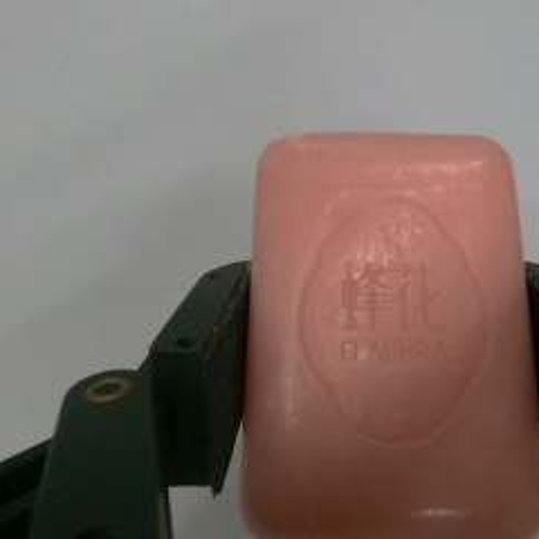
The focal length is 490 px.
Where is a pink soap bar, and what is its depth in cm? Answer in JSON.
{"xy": [394, 427], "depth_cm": 7.5}
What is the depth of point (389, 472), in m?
0.074
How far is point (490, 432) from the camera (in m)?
0.076
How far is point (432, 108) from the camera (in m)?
0.178
